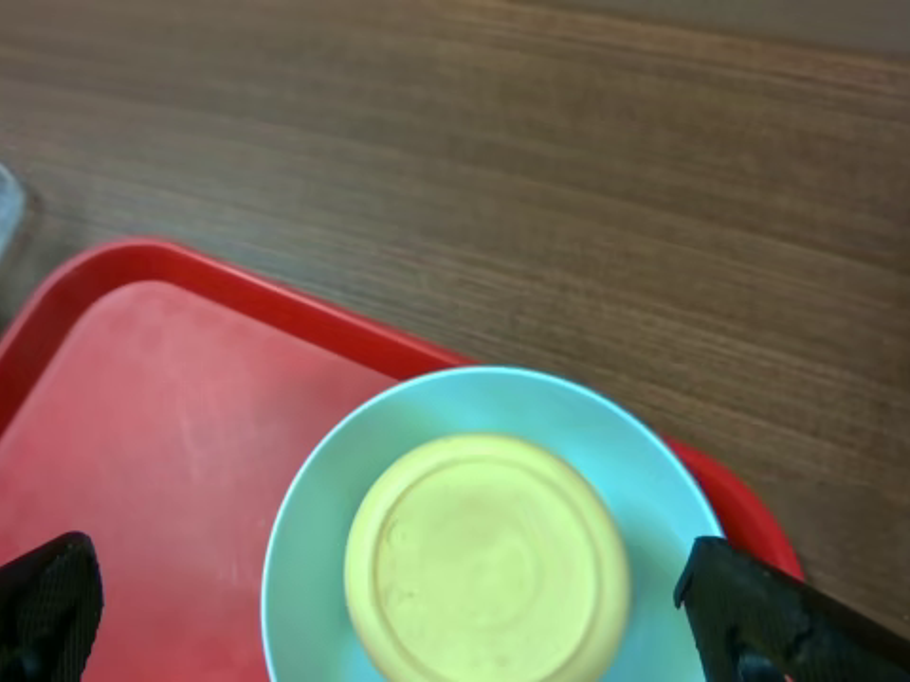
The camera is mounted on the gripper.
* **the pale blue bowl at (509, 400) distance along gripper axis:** 81 mm.
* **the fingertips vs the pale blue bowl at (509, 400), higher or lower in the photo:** Lower.
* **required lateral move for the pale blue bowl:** Right.
